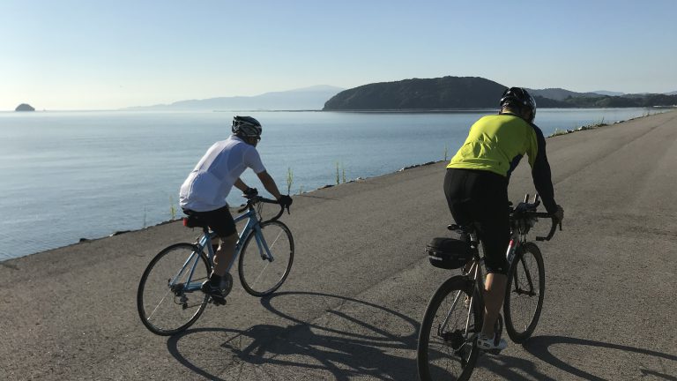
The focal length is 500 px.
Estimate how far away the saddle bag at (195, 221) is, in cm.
441.4
